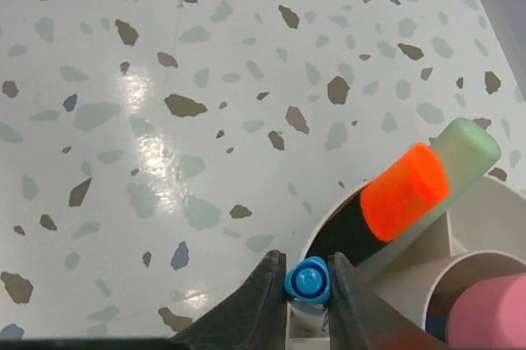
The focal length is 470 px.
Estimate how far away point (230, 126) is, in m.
0.289
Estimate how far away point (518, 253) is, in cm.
23.3
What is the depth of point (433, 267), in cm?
17.9
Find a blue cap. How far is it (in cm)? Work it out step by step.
Pixel: (308, 280)
Endpoints: (284, 280), (329, 280)
Size in the image = 329 - 284 = 45 px
True size: about 1.2 cm
Depth = focal length * true size / size in the image = 470 * 1.2 / 45 = 12.5 cm
